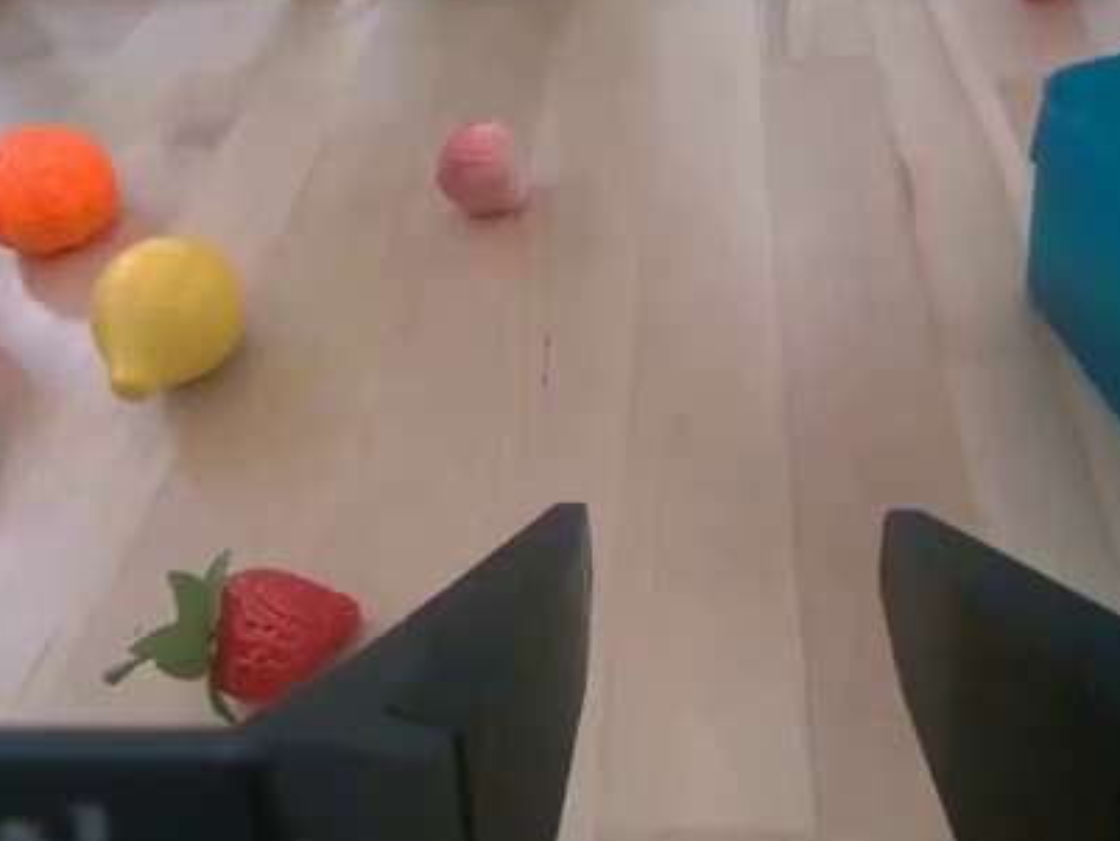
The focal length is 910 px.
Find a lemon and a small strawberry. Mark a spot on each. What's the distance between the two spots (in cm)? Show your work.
Lemon: pixel (166, 303), depth ≈ 27.7 cm
Small strawberry: pixel (261, 632), depth ≈ 21.2 cm
Difference in the image plane ≈ 10.3 cm
Depth difference = 27.7 − 21.2 = 6.5 cm
Total distance = √(difference in the image plane² + depth difference²) = √(10.3² + 6.5²) = 12.2 cm
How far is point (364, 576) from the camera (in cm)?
24.6
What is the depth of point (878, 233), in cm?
31.8
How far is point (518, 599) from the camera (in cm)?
7.9
